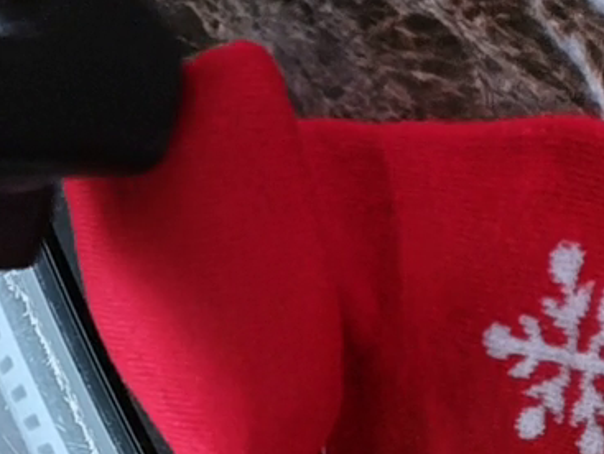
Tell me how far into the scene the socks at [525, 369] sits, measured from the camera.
7.5 centimeters

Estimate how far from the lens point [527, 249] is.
7.4 centimeters

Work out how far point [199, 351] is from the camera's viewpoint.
6.9 centimeters

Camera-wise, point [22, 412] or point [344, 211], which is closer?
point [344, 211]

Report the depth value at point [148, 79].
6.2 centimeters

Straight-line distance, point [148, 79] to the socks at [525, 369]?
6.3 centimeters

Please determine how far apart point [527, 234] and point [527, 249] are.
0.2 centimeters

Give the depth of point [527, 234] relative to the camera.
7.3 centimeters

